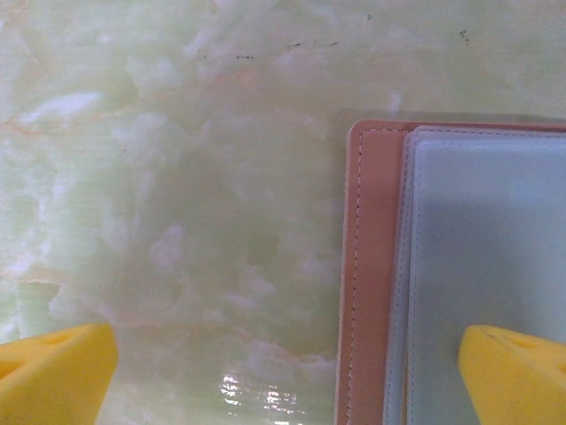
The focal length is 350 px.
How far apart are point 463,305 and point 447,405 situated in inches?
1.16

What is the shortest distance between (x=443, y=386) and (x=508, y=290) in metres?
0.032

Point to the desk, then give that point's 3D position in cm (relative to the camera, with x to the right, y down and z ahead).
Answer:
(178, 178), at (-3.4, -1.1, 11.3)

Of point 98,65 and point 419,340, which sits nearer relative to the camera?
point 419,340

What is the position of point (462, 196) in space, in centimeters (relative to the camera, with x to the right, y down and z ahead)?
(4.8, -0.4, 9.2)

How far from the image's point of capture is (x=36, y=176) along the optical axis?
0.119m

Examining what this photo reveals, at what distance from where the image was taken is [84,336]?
0.265 feet

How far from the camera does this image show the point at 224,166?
0.112m

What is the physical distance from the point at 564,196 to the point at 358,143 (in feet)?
0.181

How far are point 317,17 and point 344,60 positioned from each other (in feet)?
0.055

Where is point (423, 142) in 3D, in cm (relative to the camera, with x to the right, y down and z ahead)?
(3.8, -1.9, 9.3)

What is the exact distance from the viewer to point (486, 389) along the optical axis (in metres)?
0.080

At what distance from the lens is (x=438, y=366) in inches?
3.79

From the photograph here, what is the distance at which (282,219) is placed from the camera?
0.357 ft

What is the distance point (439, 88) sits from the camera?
104 mm

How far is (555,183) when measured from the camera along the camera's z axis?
0.090 metres
